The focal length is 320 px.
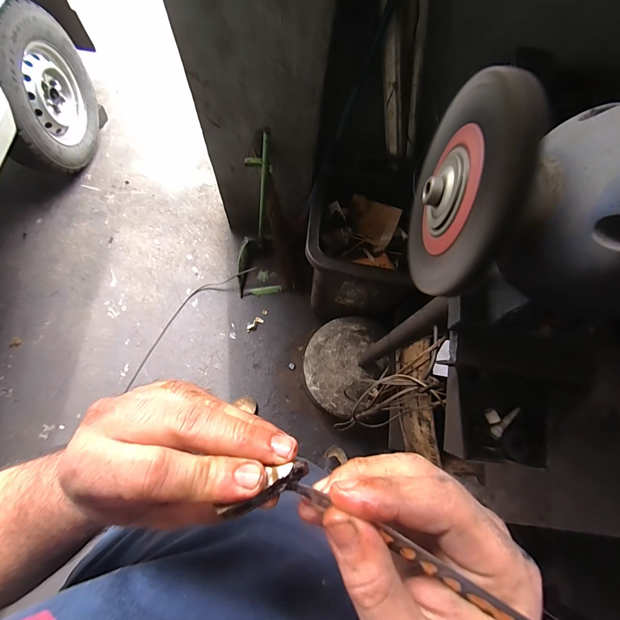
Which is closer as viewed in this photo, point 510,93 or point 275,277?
point 510,93

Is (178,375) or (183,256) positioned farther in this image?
(183,256)

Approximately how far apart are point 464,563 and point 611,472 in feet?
2.26

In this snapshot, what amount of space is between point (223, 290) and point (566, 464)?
1.32 m

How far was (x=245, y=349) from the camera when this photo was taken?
143.7 centimetres

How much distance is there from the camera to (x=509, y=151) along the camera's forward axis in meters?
0.17

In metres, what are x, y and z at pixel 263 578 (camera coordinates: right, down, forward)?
(-0.033, 0.192, 0.228)

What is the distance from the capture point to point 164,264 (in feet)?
5.18

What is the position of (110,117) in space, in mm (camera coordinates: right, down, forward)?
(-1301, -1258, 2087)

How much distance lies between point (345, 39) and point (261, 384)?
1.20m

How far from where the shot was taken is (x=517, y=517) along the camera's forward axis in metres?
0.55

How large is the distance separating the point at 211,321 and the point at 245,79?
957mm

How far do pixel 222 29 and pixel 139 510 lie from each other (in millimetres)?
991

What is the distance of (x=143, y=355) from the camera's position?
4.703 ft

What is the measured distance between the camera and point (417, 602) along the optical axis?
0.428 feet

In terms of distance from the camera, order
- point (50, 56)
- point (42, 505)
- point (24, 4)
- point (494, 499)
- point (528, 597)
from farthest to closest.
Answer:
1. point (50, 56)
2. point (24, 4)
3. point (494, 499)
4. point (42, 505)
5. point (528, 597)

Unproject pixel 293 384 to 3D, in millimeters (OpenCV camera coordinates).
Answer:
(-71, 320, 1367)

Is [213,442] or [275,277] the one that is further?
[275,277]

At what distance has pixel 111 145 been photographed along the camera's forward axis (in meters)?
1.96

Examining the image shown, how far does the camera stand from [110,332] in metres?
1.44

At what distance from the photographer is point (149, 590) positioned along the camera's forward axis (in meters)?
0.20

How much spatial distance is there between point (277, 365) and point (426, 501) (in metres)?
1.31

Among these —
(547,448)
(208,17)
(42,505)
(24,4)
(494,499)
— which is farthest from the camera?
(24,4)
